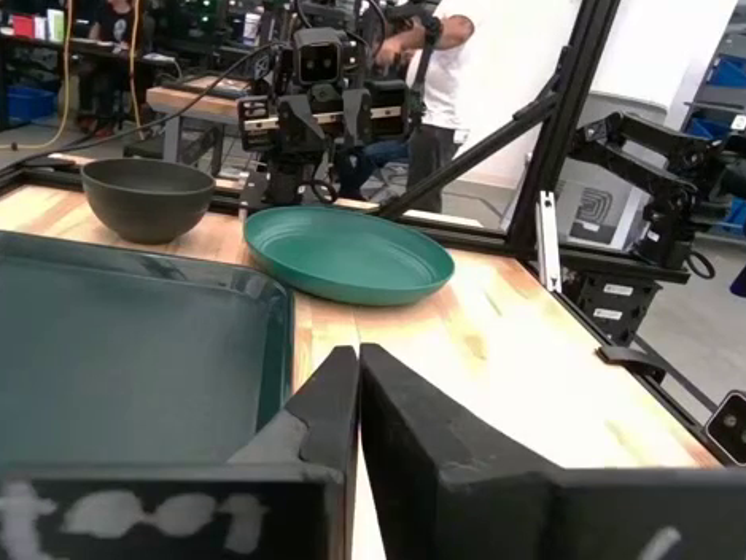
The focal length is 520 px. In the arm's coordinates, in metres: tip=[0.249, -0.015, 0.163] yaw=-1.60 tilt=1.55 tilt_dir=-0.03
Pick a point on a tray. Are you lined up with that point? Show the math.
Tray: pixel (10, 347)
Going straight down, the gripper lands: below the image
Offset right in the image ≈ -0.208 m
Offset up in the image ≈ 0.234 m
Image right, in the arm's axes = (cos(yaw), sin(yaw)) = (cos(-1.60), sin(-1.60)) = (-0.029, -1.000)
Image up, in the arm's axes = (-sin(yaw), cos(yaw)) = (1.000, -0.029)
Move = offset right × image right + offset up × image up = -0.208 × (-0.029, -1.000) + 0.234 × (1.000, -0.029) = (0.240, 0.201) m
Goal = tip + move = (0.249, -0.015) + (0.240, 0.201) = (0.489, 0.186) m
Distance to move = √(0.240² + 0.201²) = 0.313 m
Lined up (within 0.02 m)? 0.313 ≥ 0.02, so no
